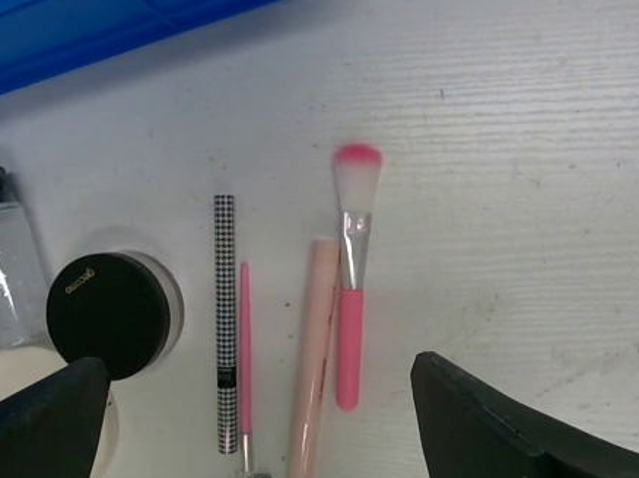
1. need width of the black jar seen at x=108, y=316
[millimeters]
66 mm
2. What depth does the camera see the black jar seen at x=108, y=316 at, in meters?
0.274 m
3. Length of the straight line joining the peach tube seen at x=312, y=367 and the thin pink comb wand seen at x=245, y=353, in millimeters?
34 mm
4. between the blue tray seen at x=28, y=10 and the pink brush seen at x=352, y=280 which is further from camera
the pink brush
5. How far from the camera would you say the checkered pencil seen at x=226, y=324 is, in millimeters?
281 mm
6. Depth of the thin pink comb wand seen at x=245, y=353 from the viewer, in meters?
0.285 m
